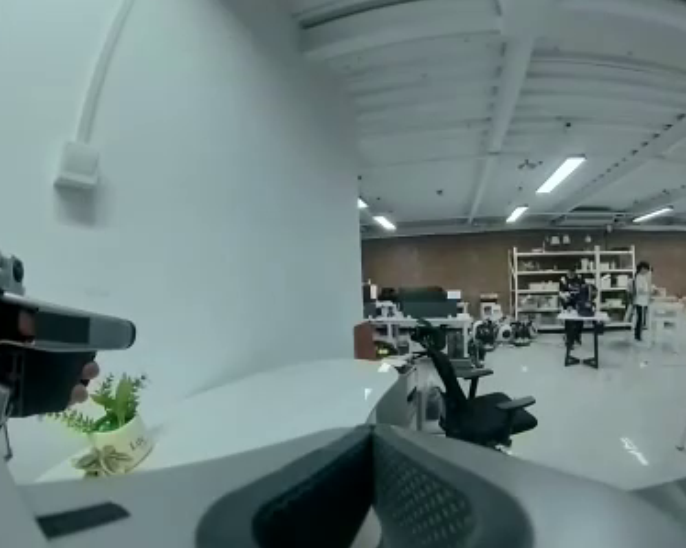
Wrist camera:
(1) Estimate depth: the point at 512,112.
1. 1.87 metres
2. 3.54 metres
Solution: 1
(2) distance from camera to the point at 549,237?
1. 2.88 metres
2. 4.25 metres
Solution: 2
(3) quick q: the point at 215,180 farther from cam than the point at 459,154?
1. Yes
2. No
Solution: 2
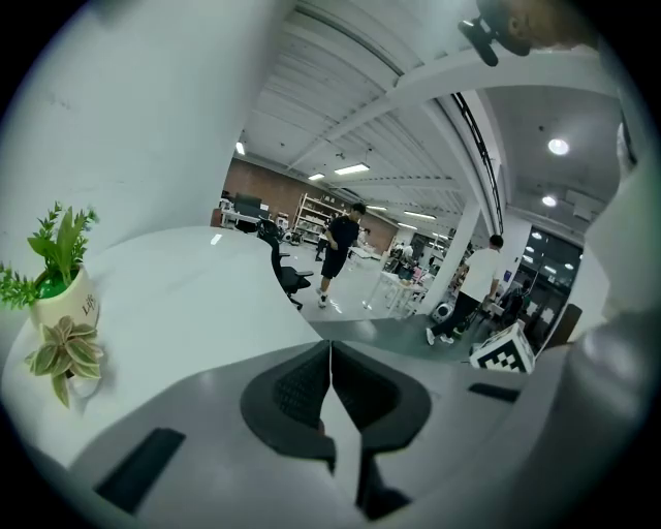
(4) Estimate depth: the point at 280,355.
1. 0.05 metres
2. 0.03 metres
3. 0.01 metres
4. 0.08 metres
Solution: 4
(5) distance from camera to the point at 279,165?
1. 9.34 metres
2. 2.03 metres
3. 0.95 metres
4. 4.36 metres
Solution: 4
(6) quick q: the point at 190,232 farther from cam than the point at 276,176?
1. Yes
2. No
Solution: 2
